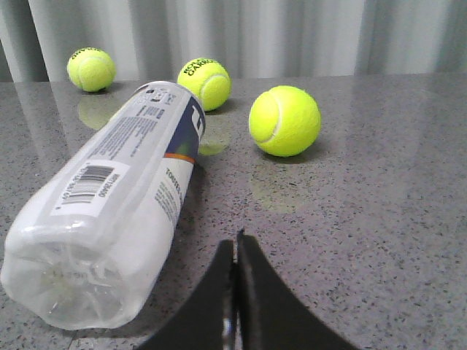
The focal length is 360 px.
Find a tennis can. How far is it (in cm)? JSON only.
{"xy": [121, 211], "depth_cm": 16.6}
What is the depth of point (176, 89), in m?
0.294
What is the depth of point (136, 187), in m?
0.183
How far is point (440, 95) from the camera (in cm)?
49.2
